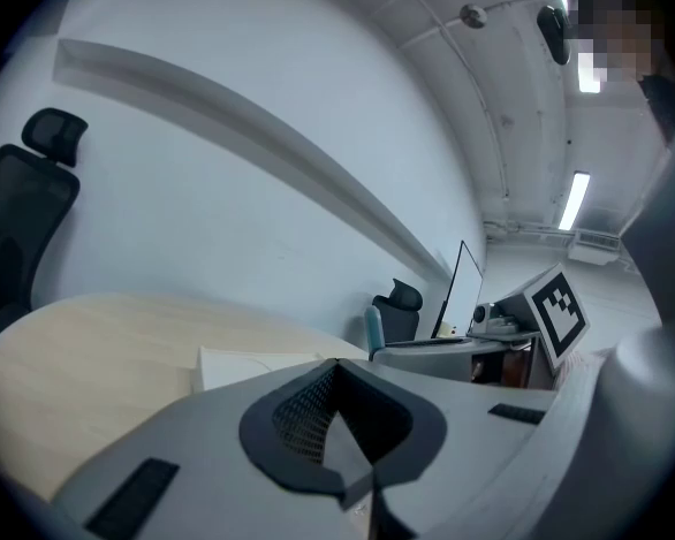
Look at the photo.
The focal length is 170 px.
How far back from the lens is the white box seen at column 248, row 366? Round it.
Close to 23 centimeters.
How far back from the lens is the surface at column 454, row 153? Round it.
Close to 156 centimeters.
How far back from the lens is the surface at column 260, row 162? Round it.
Close to 64 centimeters.
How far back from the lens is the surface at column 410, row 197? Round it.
Close to 107 centimeters.
